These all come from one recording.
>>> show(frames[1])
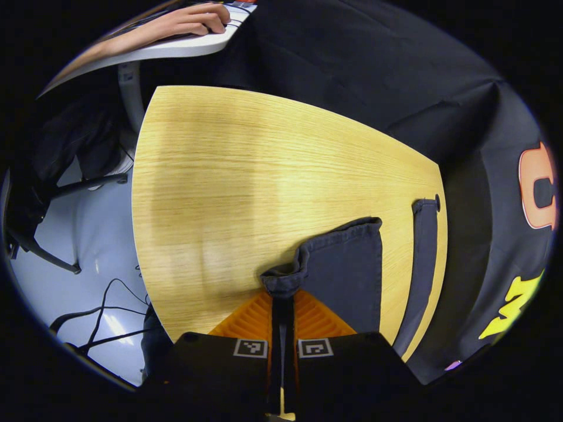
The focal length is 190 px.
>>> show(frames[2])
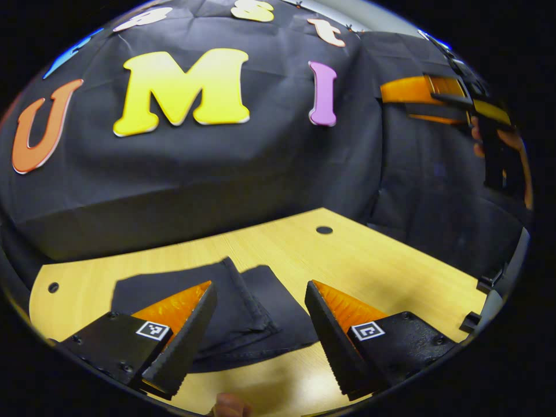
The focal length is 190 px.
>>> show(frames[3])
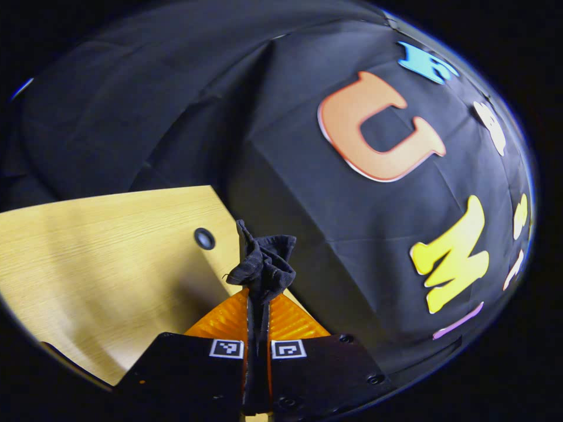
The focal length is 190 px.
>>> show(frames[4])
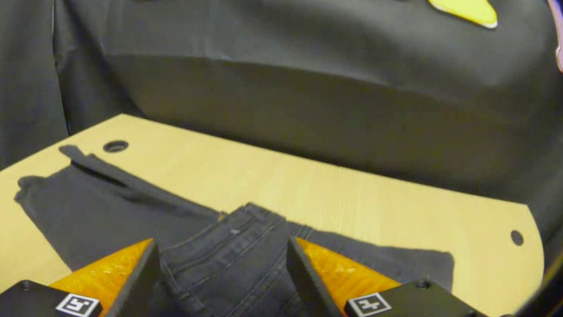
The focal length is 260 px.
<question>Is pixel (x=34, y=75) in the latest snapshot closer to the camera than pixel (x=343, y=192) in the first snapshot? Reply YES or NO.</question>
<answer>NO</answer>
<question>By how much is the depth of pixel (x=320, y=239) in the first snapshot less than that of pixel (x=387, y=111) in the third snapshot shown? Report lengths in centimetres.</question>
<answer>13.4 cm</answer>
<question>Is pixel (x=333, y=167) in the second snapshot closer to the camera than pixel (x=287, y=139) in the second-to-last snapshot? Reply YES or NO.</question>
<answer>NO</answer>
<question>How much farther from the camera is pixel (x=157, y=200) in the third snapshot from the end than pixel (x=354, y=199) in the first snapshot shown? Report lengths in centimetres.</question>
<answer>17.0 cm</answer>
